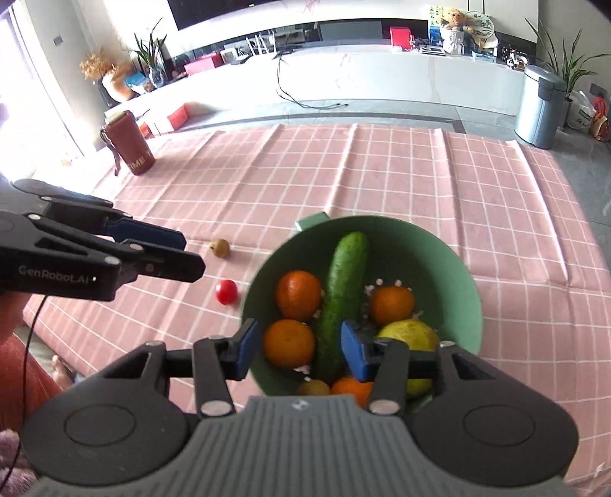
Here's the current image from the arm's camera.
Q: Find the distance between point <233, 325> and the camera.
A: 31.7 cm
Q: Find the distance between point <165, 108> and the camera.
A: 176.1 cm
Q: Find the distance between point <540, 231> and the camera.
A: 30.2 cm
